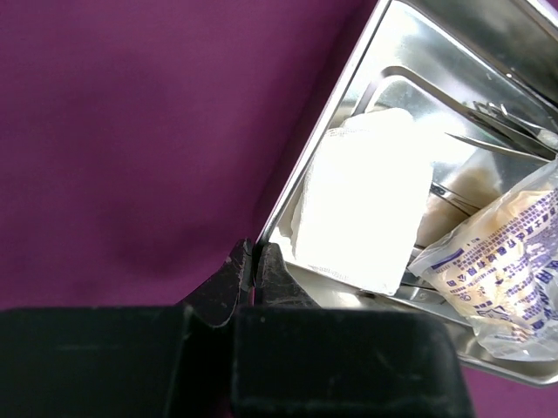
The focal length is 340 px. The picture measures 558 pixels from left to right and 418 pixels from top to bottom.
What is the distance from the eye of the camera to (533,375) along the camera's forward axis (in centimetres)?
22.7

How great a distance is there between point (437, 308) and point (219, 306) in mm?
177

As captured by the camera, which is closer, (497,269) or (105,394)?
(105,394)

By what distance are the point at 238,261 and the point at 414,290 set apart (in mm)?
132

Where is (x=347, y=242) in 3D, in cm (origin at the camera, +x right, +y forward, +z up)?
(3.5, 15.9, -1.4)

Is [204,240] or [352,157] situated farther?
[204,240]

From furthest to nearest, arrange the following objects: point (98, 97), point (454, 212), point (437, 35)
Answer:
point (454, 212)
point (437, 35)
point (98, 97)

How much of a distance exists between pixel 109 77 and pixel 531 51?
0.202 meters

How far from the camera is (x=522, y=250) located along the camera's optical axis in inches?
6.73

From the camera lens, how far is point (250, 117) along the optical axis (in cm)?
15.9

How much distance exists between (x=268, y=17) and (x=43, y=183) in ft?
0.401

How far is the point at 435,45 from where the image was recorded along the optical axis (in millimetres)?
165

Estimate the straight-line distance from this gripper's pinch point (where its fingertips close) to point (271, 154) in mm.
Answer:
48

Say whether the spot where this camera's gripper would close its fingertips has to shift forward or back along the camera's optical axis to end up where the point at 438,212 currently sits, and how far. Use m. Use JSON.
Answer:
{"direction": "forward", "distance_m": 0.043}

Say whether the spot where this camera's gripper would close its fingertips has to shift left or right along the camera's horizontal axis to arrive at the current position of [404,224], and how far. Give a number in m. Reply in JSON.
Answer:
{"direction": "right", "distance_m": 0.067}

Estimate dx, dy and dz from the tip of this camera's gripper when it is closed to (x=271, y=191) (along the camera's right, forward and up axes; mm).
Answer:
(5, 9, 26)

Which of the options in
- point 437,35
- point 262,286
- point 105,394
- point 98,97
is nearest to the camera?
point 105,394

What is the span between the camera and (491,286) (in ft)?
0.575

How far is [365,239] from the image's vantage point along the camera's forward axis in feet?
0.522

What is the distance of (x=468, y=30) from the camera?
16.4cm

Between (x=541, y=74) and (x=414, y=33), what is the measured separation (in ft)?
0.251

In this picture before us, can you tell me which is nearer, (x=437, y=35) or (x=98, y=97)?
(x=98, y=97)

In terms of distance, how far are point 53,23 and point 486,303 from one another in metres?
0.238

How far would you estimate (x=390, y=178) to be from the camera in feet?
0.500

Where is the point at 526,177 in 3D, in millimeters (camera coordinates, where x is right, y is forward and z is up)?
(137, 183, 19)

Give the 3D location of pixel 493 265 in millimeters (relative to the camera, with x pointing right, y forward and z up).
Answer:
(113, 173, -27)

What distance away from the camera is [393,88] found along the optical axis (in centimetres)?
16.7
